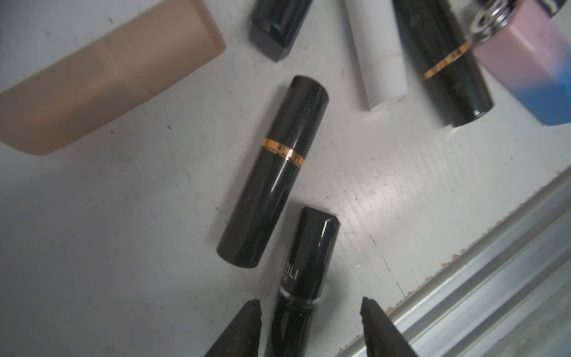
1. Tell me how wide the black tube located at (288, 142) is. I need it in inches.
Close to 0.7 in.
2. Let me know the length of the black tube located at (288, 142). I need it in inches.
Roughly 3.2 in at its longest.
